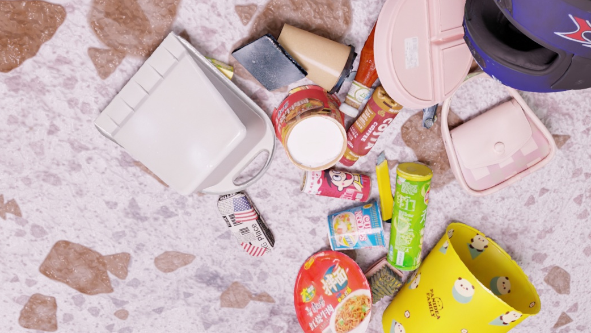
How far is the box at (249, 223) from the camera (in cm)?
103.6
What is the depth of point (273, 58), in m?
0.865
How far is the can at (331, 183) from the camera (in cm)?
101.3
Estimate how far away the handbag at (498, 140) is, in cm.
99.7
